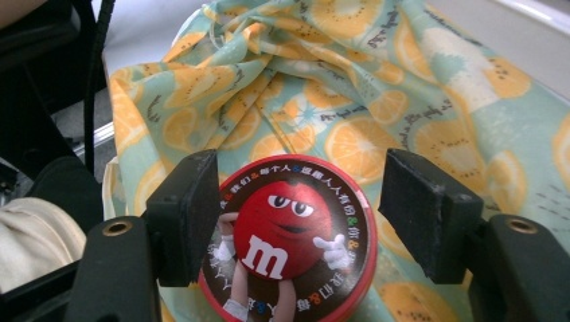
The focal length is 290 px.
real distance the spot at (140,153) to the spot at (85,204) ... 20.1 cm
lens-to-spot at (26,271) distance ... 18.3 cm
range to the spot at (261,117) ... 22.4 cm
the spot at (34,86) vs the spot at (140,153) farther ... the spot at (34,86)
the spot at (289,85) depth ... 23.6 cm
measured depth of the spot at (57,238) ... 21.5 cm
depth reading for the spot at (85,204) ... 26.4 cm
